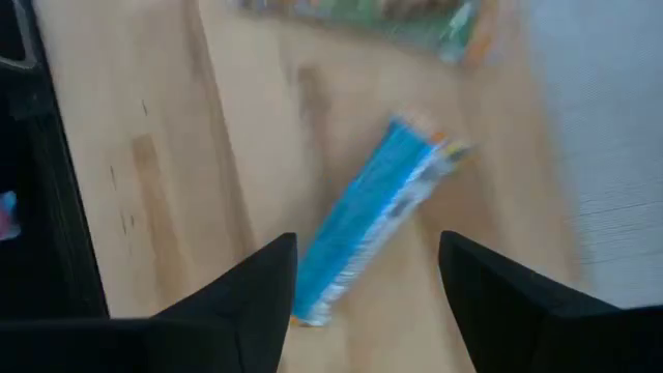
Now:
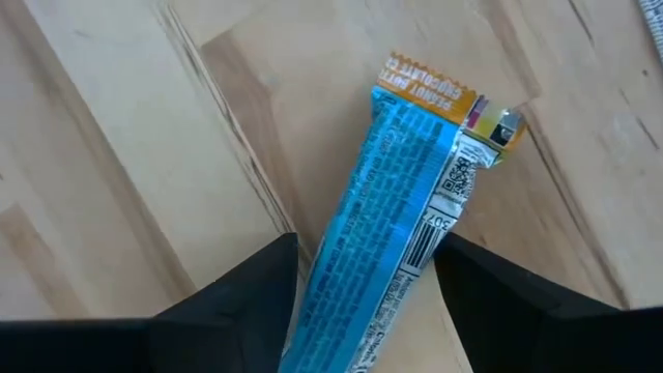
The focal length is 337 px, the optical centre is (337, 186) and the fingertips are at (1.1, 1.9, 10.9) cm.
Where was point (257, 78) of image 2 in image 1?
[326, 91]
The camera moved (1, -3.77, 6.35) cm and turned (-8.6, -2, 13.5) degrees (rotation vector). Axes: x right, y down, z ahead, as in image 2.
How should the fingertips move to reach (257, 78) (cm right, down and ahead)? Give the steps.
Same point in image 1: (326, 91)
Lens distortion: small
Corrected for the turn = (326, 91) rotated by (8.6, 2, -13.5) degrees = (308, 38)
Parallax in x = 308 - 257 = 51 px
Pixels from centre = 308 - 337 = -29 px
Depth = (focal length * move right - pixels from centre * move ahead) / parallax = (337 * 1 - (-29) * 6.35) / 51 = (337 - (-184.15)) / 51 = 521.15 / 51 = 10.2 cm
Right of the camera = (x - centre x) * depth / focal length = (257 - 337) * 10.2 / 337 = -2.4 cm
Down from the camera = (y - centre y) * depth / focal length = (78 - 186) * 10.2 / 337 = -3.3 cm
Offset = (right, down, depth) - fingertips = (-2.4, -3.3, 10.2) - (1.1, 1.9, 10.9) = (-3.5, -5.2, -0.7) cm
Between the fingers? no
